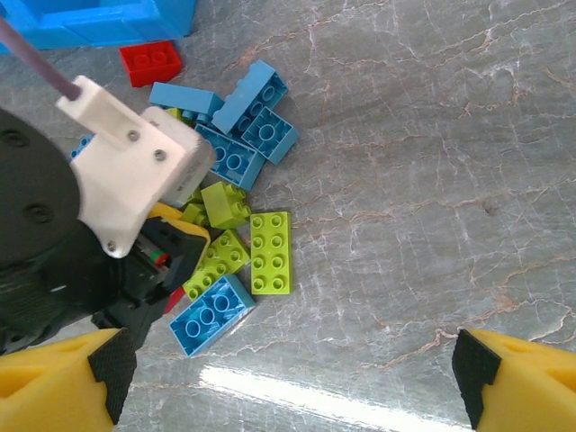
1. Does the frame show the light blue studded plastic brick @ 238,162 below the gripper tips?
no
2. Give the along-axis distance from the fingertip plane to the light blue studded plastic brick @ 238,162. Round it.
21 cm
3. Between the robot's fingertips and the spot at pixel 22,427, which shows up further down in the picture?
the spot at pixel 22,427
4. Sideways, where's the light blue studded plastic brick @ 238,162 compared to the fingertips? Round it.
left: 4 cm
